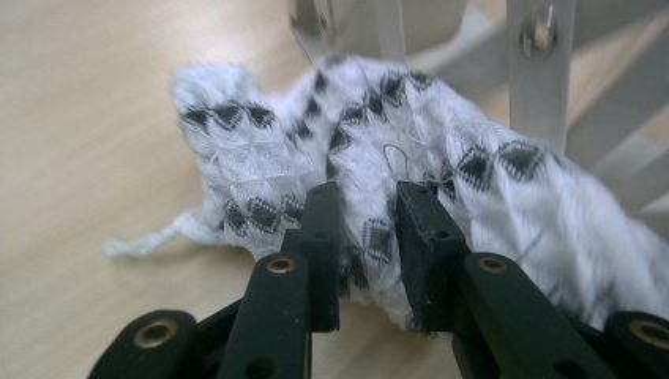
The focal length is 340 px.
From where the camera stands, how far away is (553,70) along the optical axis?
7.9 cm

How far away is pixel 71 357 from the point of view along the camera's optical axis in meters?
0.126

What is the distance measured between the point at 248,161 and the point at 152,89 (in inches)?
4.79

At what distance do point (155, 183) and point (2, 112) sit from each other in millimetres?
101

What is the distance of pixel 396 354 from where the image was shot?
0.430 feet

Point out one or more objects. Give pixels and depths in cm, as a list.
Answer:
- rack (541,71): 8.0 cm

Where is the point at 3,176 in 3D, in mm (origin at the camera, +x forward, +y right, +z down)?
(164, -159, -7)

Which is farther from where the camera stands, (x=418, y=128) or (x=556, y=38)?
(x=418, y=128)

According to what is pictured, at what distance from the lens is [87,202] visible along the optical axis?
0.521 feet

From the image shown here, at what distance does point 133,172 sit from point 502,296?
0.560ft

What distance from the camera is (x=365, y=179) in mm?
106

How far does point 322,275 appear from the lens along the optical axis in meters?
0.077

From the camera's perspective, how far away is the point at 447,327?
81 mm

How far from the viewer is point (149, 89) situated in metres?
0.198

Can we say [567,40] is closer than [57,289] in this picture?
Yes

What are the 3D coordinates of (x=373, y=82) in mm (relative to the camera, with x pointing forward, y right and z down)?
(124, 14, -39)

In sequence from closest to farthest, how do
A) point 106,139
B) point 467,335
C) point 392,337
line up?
point 467,335
point 392,337
point 106,139

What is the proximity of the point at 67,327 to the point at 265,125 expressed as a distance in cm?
11.0
